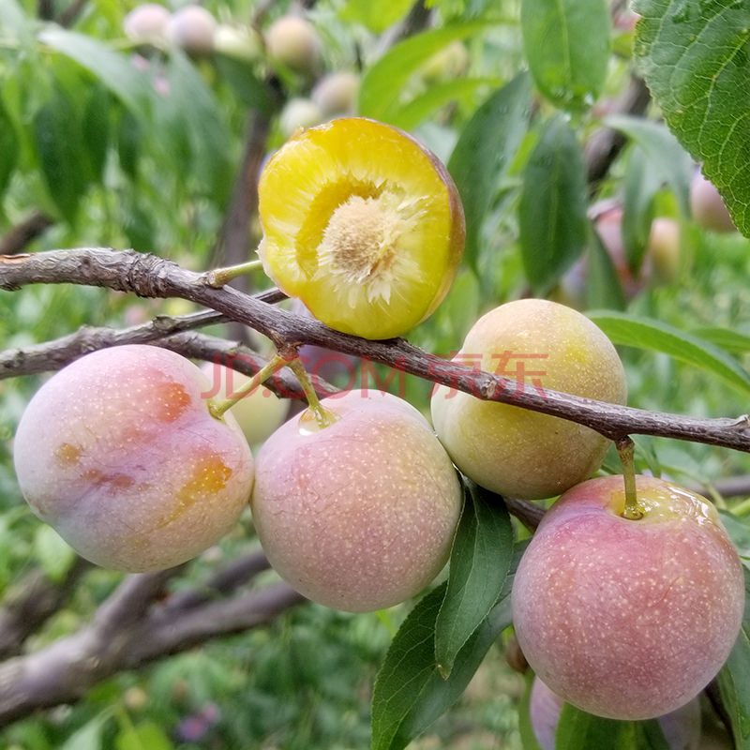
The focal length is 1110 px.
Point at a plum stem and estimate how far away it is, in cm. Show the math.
Position in the image: (629, 477)
Opposite edges: (625, 435), (633, 519)
Size in the image = sqrt((633 - 625)^2 + (519 - 435)^2) = 84 px
Actual size ≈ 1.6 cm
Distance = focal length * actual size / size in the image = 1110 * 1.6 / 84 = 21.1 cm
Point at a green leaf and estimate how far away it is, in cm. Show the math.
Position in the image: (472, 572)
Opposite edges: (444, 675), (495, 495)
Size in the image = sqrt((495 - 444)^2 + (675 - 495)^2) = 187 px
Actual size ≈ 3.7 cm
Distance = focal length * actual size / size in the image = 1110 * 3.7 / 187 = 22.0 cm
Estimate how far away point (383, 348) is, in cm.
21.6
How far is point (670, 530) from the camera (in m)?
0.208
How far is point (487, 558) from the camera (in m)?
0.219
